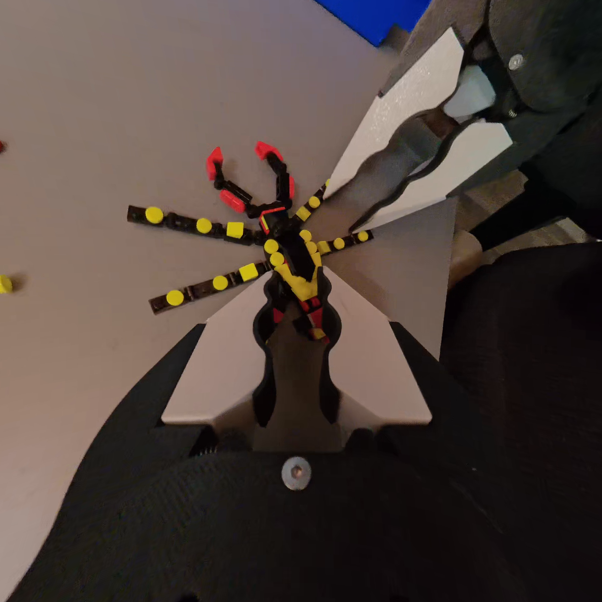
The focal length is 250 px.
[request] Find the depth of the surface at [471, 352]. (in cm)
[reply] 19.3 centimeters
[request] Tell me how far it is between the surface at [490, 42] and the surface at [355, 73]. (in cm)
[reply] 15.7 centimeters
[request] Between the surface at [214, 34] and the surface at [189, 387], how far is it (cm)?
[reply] 25.3 centimeters
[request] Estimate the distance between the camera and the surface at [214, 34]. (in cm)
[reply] 18.8 centimeters
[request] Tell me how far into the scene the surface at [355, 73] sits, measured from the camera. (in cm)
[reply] 24.5 centimeters
